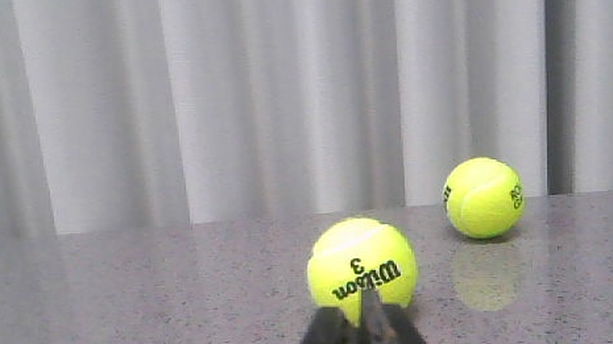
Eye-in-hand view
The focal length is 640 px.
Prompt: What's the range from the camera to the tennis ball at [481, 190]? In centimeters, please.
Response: 51.6 cm.

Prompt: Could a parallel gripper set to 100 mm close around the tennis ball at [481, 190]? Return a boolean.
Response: True

